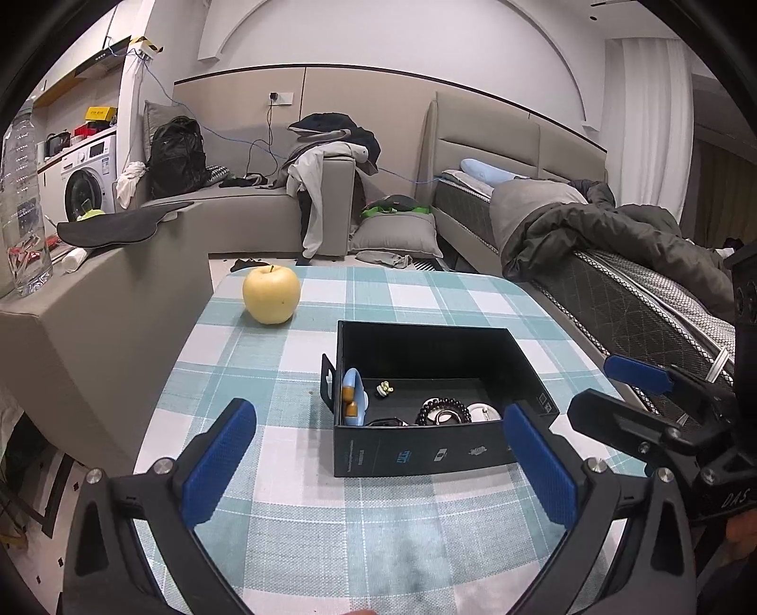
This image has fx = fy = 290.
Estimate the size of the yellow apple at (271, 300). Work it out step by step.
Actual span ≈ 7.3 cm
Edge pixels: (271, 265), (271, 324)
Span in the image = 324 - 265 = 59 px
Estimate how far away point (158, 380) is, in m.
0.307
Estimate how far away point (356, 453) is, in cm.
18.5
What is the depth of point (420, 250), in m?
1.448
